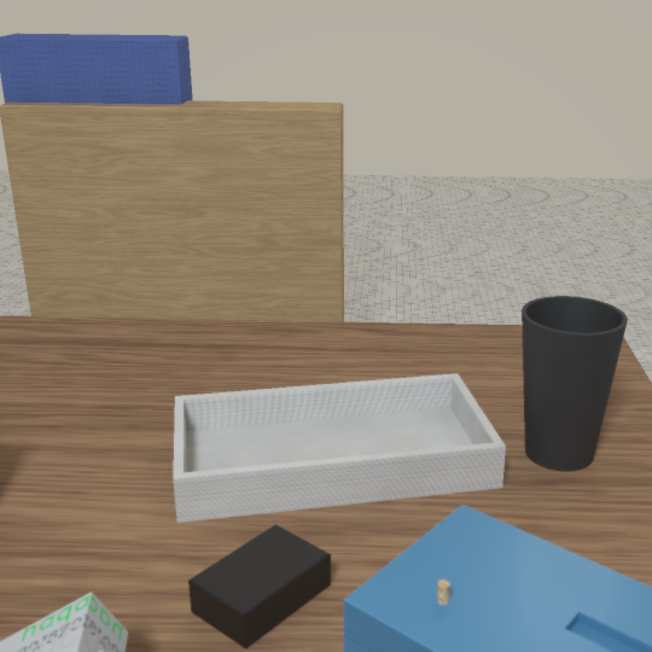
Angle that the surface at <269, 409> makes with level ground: 90°
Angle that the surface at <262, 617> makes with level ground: 90°
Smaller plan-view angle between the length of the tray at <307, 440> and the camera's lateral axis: 8°
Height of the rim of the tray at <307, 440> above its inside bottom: 26 mm
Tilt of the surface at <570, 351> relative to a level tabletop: 84°
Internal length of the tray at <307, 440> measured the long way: 199 mm
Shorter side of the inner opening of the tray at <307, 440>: 98 mm
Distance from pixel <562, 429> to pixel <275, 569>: 222 mm
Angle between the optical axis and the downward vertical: 67°
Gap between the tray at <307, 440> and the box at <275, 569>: 43 mm
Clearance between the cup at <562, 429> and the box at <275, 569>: 185 mm
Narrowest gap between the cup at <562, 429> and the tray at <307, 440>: 27 mm
